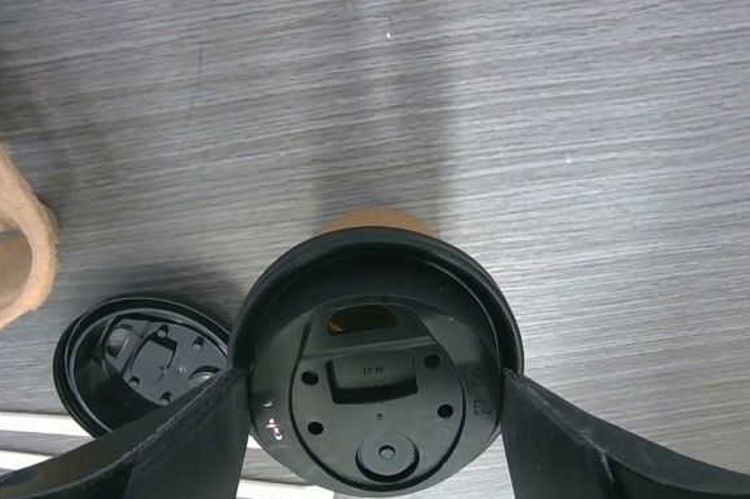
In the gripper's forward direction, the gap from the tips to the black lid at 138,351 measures 6.3 centimeters.
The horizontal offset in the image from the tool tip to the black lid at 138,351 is 11.3 centimeters left.
